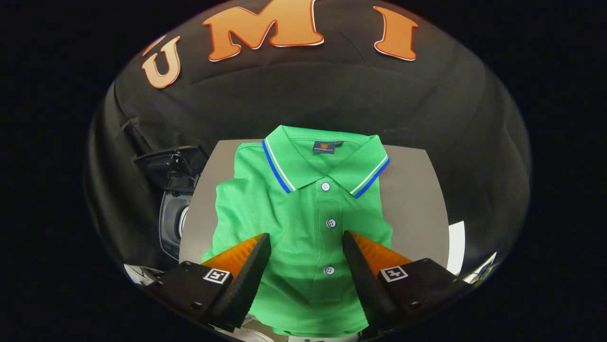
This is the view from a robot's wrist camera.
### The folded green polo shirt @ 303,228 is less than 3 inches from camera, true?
no

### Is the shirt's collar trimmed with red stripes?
No, the collar is trimmed with blue and white stripes.

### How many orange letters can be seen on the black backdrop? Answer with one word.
Three

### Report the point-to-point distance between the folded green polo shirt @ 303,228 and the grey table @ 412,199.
5.9 inches

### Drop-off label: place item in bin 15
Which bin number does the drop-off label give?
The label gives bin 15.

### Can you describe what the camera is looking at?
A garment lies on a grey surface in front of a black cloth with large orange lettering on it. The two black and orange fingers of a gripper reach in from the bottom, and a dark device sits at the left side.

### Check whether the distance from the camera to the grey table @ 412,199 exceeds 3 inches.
yes

